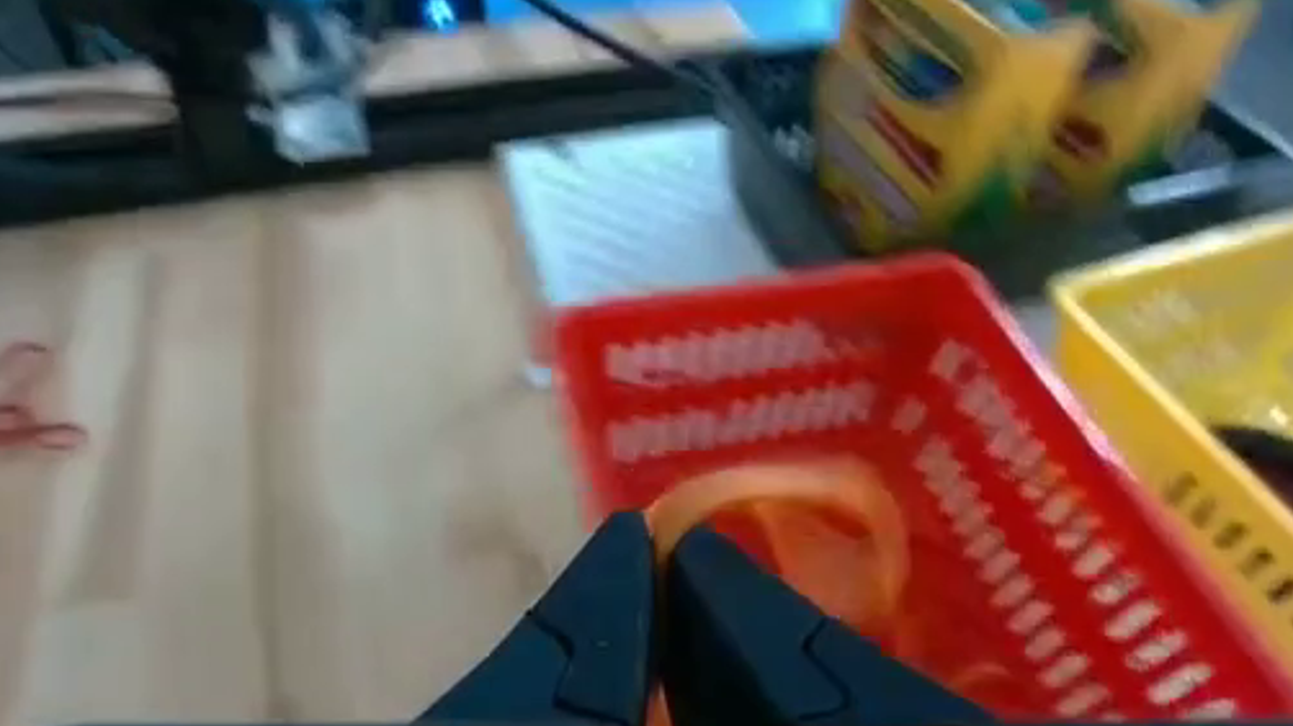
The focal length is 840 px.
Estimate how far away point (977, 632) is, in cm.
21.2
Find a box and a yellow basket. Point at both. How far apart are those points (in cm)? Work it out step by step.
Box: at (943, 83), depth ~ 23.0 cm
Yellow basket: at (1242, 328), depth ~ 24.0 cm
Difference in the image plane ~ 11.3 cm
Depth difference = 24.0 - 23.0 = 1.0 cm
Total distance = sqrt(difference in the image plane**2 + depth difference**2) = sqrt(11.3**2 + 1.0**2) = 11.3 cm
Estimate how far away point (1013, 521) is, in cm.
20.1
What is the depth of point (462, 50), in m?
0.640
